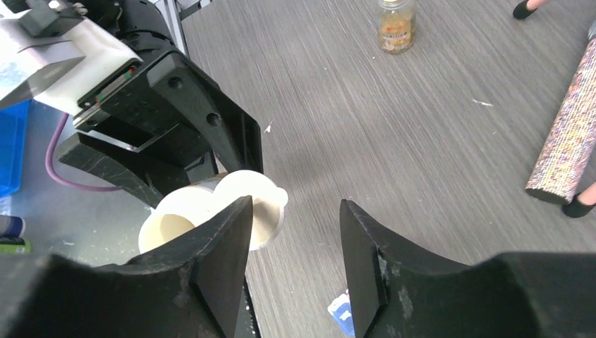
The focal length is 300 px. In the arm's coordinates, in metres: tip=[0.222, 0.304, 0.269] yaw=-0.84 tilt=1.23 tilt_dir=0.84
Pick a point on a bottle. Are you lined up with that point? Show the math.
Bottle: pixel (396, 29)
Going straight down, the gripper lands at: (359, 247)
Error right in the image ≈ 0.071 m
Error up in the image ≈ 0.267 m
Image right, in the arm's axes = (cos(yaw), sin(yaw)) = (cos(-0.84), sin(-0.84)) = (0.667, -0.745)
Image up, in the arm's axes = (-sin(yaw), cos(yaw)) = (0.745, 0.667)
Move = error right × image right + error up × image up = 0.071 × (0.667, -0.745) + 0.267 × (0.745, 0.667) = (0.246, 0.125) m
New position = tip + move = (0.222, 0.304) + (0.246, 0.125) = (0.468, 0.429) m
Distance to move = √(0.246² + 0.125²) = 0.276 m
Lined up (within 0.02 m)? 0.276 ≥ 0.02, so no
